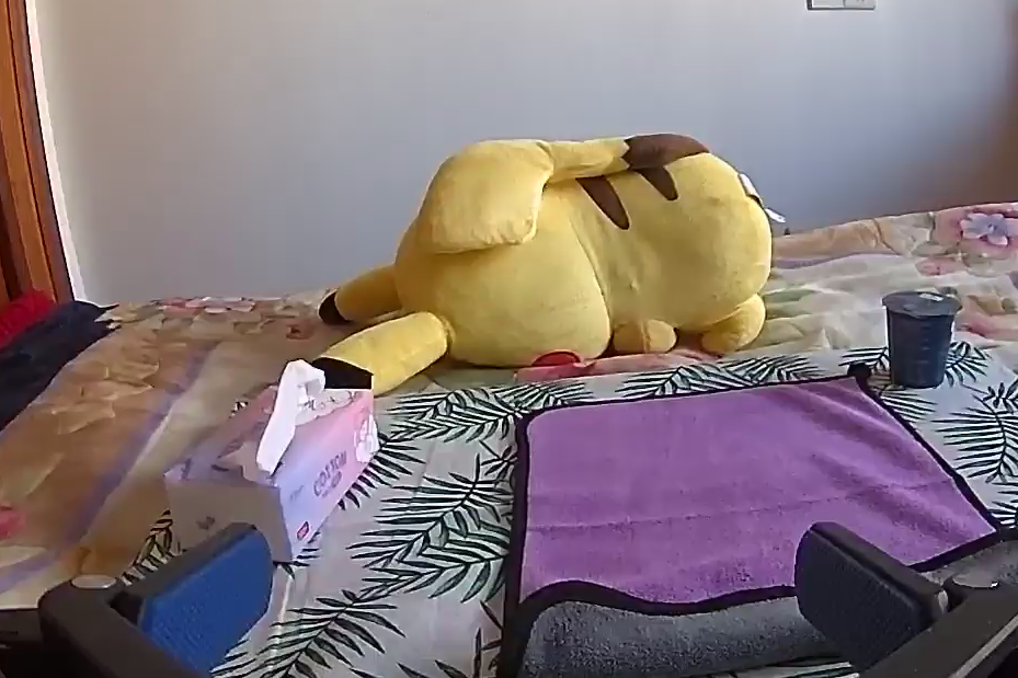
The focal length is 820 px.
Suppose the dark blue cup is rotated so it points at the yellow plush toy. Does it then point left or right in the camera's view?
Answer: left
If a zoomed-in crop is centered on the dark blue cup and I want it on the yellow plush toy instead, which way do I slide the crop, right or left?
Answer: left
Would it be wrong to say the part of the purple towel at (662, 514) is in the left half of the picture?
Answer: yes
